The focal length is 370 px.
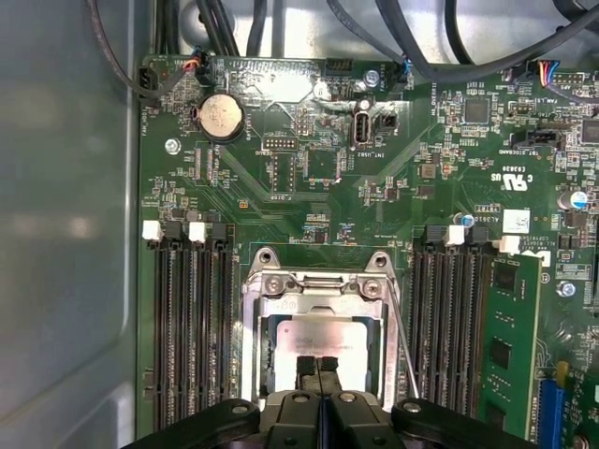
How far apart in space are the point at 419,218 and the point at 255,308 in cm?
9.1

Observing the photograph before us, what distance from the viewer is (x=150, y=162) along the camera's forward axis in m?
0.179

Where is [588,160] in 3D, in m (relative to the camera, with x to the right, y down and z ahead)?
(0.142, -0.033, 0.179)

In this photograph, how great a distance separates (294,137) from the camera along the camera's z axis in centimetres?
17.8

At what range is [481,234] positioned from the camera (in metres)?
0.163

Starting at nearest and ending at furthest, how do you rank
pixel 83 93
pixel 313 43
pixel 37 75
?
pixel 37 75
pixel 83 93
pixel 313 43

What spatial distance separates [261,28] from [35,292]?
0.159m

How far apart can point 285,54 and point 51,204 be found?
13.2cm

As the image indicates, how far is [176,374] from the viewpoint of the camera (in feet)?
0.593

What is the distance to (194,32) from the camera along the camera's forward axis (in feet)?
0.625

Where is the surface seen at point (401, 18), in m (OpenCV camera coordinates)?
(0.038, -0.076, 0.132)

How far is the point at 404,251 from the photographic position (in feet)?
0.592

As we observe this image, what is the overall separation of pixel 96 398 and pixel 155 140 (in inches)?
4.58

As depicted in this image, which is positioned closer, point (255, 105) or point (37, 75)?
point (37, 75)

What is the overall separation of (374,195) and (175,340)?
0.119 meters

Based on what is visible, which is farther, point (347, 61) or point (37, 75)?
point (347, 61)

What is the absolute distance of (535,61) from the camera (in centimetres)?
16.2

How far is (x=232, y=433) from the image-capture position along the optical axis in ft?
0.312

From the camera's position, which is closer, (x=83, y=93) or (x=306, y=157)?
(x=83, y=93)

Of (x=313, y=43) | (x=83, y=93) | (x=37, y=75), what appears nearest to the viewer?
(x=37, y=75)

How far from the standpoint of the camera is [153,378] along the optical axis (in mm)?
181

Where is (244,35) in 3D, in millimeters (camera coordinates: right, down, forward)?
(-27, -101, 192)

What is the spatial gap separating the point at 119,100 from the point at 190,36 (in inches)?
2.21
